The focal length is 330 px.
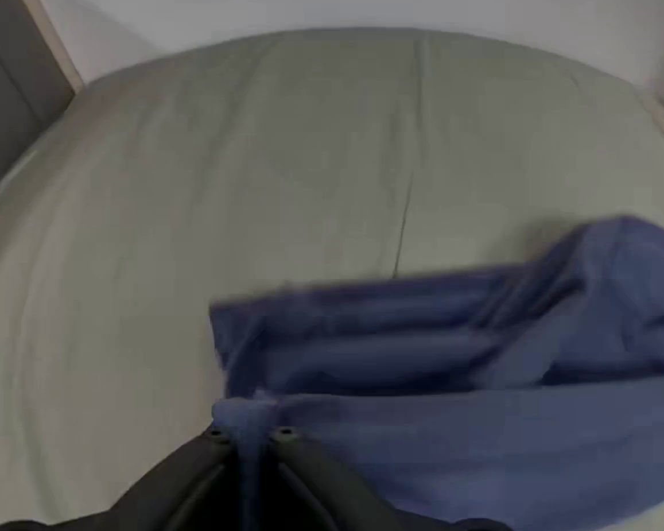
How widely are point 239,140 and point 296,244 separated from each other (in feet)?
0.43

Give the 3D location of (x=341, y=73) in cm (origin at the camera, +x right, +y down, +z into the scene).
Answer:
(2.2, -21.9, 33.8)

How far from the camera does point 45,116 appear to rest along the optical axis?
1.397 feet

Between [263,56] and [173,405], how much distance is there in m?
0.44

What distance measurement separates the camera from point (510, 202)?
217mm

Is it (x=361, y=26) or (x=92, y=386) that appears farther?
(x=361, y=26)

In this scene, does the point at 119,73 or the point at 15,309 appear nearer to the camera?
the point at 15,309

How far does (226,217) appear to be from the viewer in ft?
0.69

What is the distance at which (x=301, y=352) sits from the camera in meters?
0.15

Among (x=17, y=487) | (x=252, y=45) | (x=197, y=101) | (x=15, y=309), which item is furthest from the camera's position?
(x=252, y=45)

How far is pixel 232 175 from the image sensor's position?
23.6 centimetres

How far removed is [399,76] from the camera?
33.1 centimetres

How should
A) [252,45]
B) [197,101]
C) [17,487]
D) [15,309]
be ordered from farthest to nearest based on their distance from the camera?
[252,45] → [197,101] → [15,309] → [17,487]

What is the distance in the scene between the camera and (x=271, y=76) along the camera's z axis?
1.122 ft

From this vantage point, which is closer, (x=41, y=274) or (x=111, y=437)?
(x=111, y=437)

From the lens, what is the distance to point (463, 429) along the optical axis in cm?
13.0

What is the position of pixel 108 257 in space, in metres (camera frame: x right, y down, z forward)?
(-0.156, -0.007, 0.193)

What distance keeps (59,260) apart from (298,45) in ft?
1.38

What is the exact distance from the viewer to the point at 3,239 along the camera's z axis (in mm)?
213

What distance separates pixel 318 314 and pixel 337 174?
11.6cm

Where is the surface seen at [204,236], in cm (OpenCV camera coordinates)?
(-8.2, -2.0, 20.2)

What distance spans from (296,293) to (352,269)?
0.116 ft

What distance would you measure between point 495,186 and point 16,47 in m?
0.79
